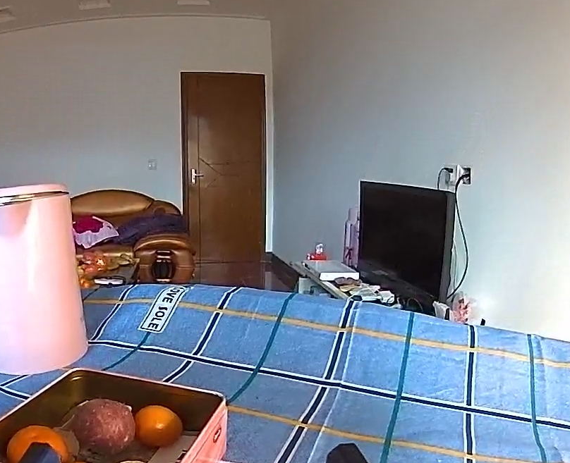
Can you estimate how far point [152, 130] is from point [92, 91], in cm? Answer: I'd say 75 cm.
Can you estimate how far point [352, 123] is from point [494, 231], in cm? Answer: I'd say 147 cm.
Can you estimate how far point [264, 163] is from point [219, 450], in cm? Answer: I'd say 450 cm.
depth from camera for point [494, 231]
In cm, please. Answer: Close to 158 cm.
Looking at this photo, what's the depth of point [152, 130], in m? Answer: About 4.26 m from the camera.
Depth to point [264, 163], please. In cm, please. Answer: Roughly 470 cm.
